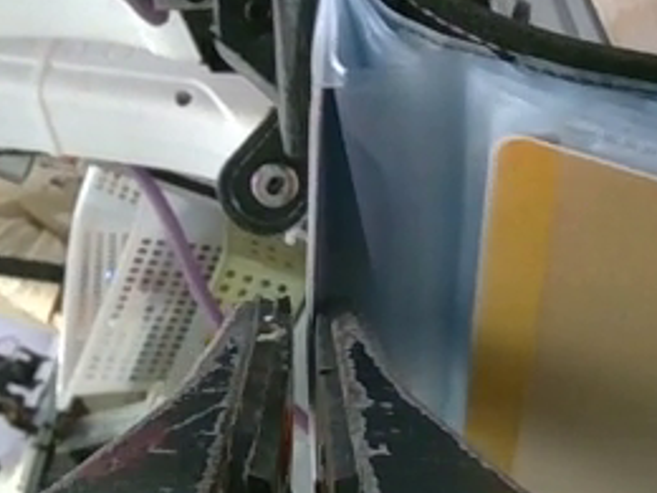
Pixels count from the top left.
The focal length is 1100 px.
The camera depth at pixel (630, 79) is 12.6 cm.
The camera depth at pixel (519, 251) is 14.5 cm.
The camera depth at pixel (428, 251) is 15.1 cm.
The camera depth at pixel (653, 243) is 13.4 cm.
The camera depth at pixel (400, 420) is 10.0 cm.
The camera depth at pixel (94, 243) is 104.0 cm.
